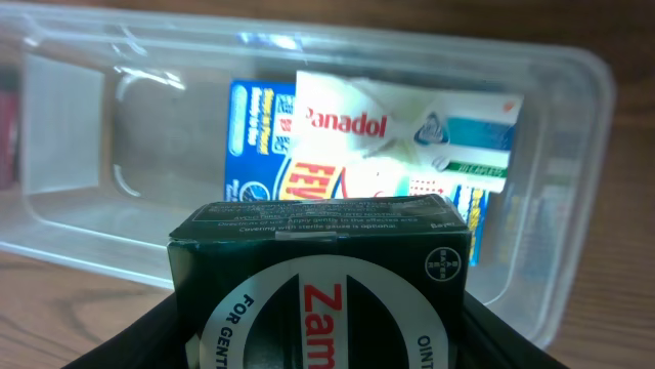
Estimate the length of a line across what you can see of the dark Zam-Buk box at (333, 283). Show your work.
Physical size ≈ 6.1 cm
Opposite edges: (175, 287), (464, 280)
Apparent size = √((464 − 175)² + (287 − 280)²) = 289 px
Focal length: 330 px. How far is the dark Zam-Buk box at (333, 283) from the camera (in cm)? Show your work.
Distance from the camera = focal length × physical size ÷ apparent size = 330 × 6.1 ÷ 289 = 7.0 cm
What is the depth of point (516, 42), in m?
0.217
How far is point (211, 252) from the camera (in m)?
0.067
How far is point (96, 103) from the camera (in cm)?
27.0
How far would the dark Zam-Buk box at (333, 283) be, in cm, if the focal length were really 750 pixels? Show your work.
Distance from the camera = focal length × physical size ÷ apparent size = 750 × 6.1 ÷ 289 = 15.8 cm
